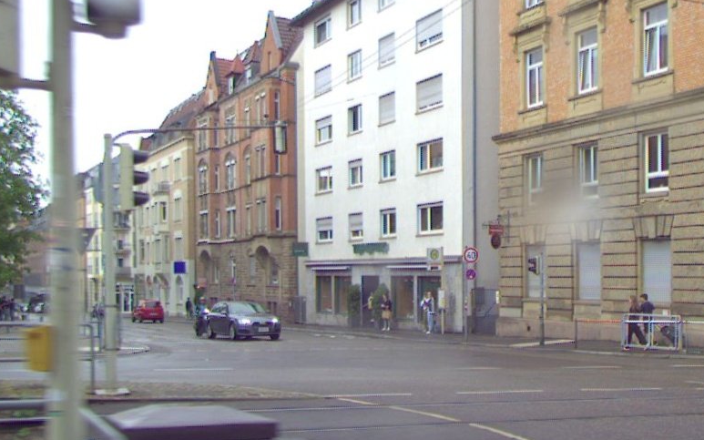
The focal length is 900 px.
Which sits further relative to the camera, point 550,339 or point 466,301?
point 466,301

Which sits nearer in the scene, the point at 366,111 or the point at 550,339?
the point at 550,339

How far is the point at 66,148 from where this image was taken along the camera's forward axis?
4.03 metres

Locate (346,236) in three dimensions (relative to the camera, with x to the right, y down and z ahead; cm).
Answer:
(-26, 88, 4939)

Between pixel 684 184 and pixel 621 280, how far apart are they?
4009 mm

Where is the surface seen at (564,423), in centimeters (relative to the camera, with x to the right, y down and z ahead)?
(249, 228, 1024)

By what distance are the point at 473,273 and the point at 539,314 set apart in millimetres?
8705

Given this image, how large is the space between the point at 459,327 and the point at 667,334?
40.8ft

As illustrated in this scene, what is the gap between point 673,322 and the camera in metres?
24.9

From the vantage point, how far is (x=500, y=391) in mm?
12848

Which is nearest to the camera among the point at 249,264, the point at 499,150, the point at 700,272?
the point at 700,272

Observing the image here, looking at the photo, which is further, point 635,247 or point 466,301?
point 466,301

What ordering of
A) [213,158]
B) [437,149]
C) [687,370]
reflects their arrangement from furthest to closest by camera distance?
[213,158], [437,149], [687,370]

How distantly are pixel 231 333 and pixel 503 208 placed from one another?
11744mm

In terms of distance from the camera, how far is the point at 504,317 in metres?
35.6

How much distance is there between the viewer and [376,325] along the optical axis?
44.1 m

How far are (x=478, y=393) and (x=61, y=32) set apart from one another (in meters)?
9.66

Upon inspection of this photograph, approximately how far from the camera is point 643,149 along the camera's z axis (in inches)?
1158

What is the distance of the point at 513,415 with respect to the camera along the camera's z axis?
10780 millimetres

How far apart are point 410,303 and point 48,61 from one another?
41652 millimetres

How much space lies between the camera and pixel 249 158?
6412cm

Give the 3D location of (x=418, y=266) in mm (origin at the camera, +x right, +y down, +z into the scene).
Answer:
(3163, 2133, 42200)

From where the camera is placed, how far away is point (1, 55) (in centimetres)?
392
